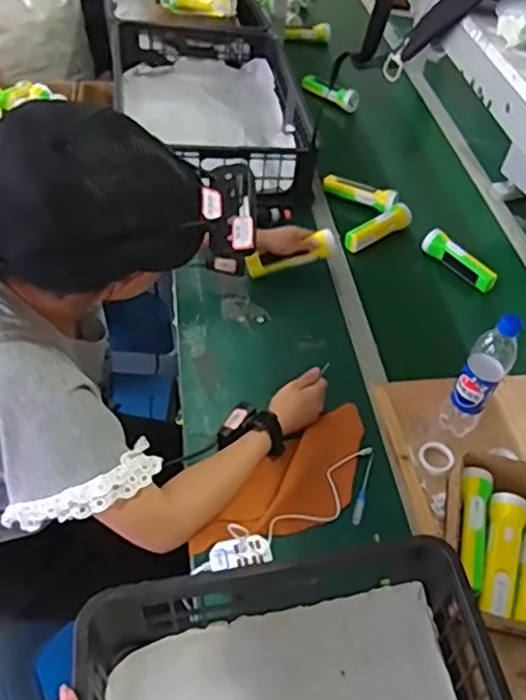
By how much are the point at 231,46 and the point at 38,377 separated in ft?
4.449

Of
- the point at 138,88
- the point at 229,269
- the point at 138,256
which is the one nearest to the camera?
the point at 138,256

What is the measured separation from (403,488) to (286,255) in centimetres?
50.6

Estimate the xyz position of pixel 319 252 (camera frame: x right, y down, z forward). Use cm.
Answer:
(10.9, -18.0, 120.5)

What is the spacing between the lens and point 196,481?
0.841 meters

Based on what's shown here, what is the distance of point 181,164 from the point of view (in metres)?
0.744

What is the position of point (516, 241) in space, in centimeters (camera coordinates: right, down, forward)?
(58.1, -24.9, 141.9)

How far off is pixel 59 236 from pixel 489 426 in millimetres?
697

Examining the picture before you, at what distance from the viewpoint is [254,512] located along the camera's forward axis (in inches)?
33.89

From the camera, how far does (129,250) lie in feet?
2.202

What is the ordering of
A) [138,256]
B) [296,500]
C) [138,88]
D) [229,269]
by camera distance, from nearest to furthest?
[138,256] < [296,500] < [229,269] < [138,88]

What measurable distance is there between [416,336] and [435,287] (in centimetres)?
11.3

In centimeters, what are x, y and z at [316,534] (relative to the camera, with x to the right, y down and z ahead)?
(7.2, 24.6, 84.3)

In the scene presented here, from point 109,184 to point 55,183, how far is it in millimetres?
50

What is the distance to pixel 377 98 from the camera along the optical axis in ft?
7.035

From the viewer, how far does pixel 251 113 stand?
1639 millimetres

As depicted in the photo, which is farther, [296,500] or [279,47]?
[279,47]

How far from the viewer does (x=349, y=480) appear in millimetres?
907

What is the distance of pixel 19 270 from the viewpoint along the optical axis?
0.672m

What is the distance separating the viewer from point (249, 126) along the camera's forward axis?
1613 mm

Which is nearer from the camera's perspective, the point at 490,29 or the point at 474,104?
the point at 490,29

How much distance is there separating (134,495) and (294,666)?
0.269m

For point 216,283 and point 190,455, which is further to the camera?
point 216,283
